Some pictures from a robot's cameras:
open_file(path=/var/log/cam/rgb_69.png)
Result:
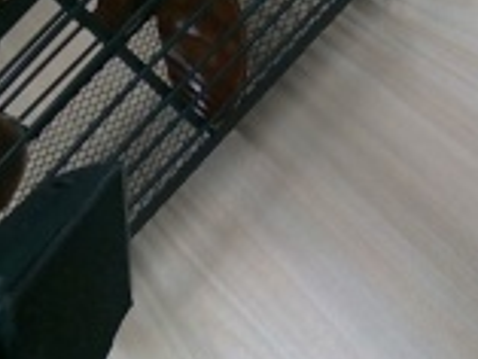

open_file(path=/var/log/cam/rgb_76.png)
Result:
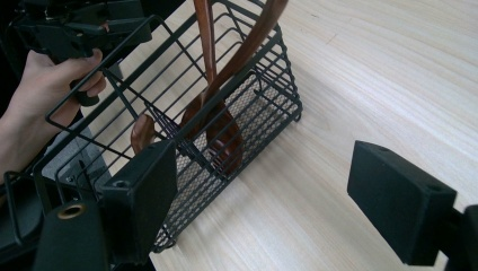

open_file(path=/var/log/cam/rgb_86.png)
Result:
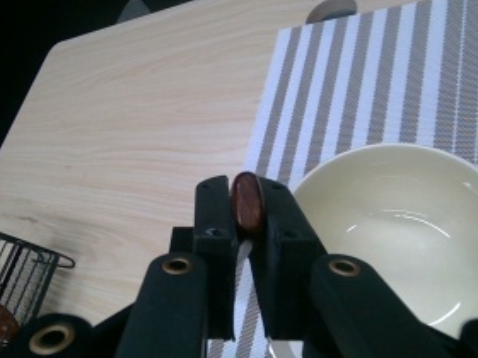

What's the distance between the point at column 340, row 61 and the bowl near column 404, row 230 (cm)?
17.1
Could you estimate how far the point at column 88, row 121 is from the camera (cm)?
50.9
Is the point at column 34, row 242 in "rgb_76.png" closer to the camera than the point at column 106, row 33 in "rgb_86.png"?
Yep.
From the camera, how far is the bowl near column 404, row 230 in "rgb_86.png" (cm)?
25.1
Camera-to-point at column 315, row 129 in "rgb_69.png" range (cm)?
27.4
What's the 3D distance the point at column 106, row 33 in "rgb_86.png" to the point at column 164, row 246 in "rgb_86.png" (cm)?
42.1
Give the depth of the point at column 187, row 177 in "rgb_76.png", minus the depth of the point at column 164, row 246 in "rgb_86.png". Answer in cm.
-8.4
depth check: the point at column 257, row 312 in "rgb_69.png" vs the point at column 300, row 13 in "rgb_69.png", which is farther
point at column 300, row 13 in "rgb_69.png"
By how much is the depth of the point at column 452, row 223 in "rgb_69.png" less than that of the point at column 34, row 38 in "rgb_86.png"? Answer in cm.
96.6
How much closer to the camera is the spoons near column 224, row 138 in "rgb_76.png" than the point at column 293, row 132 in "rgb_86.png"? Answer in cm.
11.7
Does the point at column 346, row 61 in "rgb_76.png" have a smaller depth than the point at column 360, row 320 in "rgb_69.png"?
Nope.
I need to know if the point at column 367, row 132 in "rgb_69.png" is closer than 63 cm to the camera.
Yep.
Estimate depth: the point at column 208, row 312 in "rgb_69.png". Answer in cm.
26.6
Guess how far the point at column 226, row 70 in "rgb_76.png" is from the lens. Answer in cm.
15.7
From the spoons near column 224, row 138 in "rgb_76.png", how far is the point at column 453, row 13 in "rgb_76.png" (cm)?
27.2
